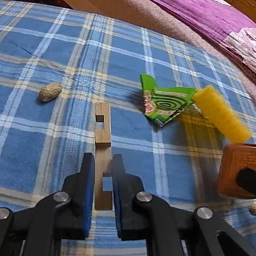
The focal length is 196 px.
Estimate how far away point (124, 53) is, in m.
0.281
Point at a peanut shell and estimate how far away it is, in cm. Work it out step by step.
Location: (50, 92)
Edge pixels: (38, 97), (62, 87)
Span in the image = √((62 - 38)² + (97 - 87)²) = 26 px
Real span ≈ 2.6 cm
Distance from the camera = focal length × real span / span in the image = 196 × 2.6 / 26 = 19.6 cm
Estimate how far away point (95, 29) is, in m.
0.303
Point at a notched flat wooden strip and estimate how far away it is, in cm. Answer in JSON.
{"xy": [101, 140], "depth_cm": 12.8}
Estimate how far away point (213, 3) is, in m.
1.197
